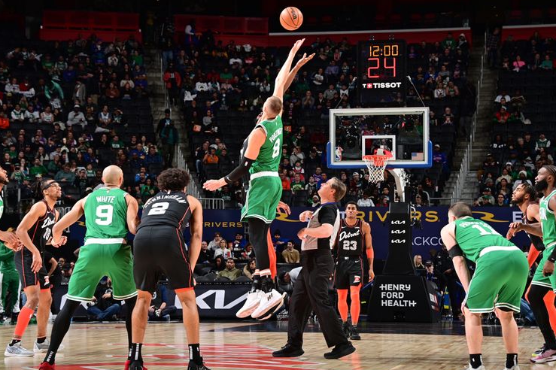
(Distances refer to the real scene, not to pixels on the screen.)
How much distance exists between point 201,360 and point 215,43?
23.2m

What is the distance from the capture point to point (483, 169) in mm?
20766

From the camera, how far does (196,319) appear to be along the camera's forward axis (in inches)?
276

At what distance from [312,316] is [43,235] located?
293 inches

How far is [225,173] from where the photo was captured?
2127cm

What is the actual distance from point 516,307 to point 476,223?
84 cm

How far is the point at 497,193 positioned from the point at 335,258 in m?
8.10

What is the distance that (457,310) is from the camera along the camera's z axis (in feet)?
51.8

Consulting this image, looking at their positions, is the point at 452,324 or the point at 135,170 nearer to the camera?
the point at 452,324

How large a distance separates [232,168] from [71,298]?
47.6ft

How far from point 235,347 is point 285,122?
13.8 metres

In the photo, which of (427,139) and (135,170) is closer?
(427,139)

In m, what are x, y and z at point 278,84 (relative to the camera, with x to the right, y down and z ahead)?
(0.01, -1.04, 7.87)

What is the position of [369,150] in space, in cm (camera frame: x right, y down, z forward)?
(182, -69, 1509)

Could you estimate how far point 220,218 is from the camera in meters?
18.9

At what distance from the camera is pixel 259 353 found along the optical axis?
9236mm

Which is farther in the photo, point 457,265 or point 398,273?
point 398,273

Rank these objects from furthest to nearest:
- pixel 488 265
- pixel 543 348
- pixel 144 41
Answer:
1. pixel 144 41
2. pixel 543 348
3. pixel 488 265

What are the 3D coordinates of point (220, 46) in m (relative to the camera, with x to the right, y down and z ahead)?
(-2.07, -5.03, 27.51)

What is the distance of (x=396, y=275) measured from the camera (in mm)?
14635

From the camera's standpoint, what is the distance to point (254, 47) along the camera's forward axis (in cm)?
2924

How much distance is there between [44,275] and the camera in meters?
9.60

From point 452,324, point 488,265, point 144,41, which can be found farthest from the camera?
point 144,41
